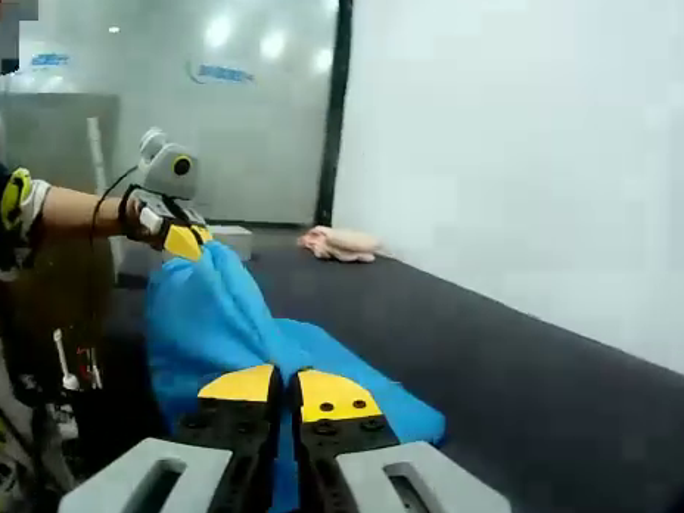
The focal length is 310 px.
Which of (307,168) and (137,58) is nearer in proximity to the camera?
(137,58)

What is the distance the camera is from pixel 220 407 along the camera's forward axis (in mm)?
79

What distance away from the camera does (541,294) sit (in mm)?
532

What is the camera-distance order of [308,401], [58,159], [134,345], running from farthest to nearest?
[58,159] > [134,345] > [308,401]

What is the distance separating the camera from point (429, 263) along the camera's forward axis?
79.3 cm

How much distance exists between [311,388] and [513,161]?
648 mm

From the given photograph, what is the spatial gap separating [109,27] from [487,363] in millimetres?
1257

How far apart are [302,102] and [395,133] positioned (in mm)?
392

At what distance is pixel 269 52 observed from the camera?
0.893 m

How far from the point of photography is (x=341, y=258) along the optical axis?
0.782 m

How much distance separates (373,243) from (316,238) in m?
0.154

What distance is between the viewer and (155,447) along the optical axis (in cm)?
5.3

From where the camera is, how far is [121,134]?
0.725 m

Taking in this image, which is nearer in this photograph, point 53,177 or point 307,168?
point 53,177

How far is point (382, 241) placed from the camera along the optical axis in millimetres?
943

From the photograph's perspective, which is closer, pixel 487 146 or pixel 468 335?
pixel 468 335

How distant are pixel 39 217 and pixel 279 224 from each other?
2.835ft

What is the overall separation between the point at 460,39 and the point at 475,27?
5.7 centimetres

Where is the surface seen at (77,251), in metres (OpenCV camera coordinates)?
(-0.851, 0.008, 0.745)

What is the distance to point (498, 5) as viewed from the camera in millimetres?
496

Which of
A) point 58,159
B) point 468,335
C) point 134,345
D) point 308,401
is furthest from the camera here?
point 58,159

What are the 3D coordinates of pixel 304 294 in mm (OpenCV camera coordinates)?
(-64, 65, 532)

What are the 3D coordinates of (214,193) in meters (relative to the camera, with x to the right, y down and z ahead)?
(-0.420, -0.205, 0.955)
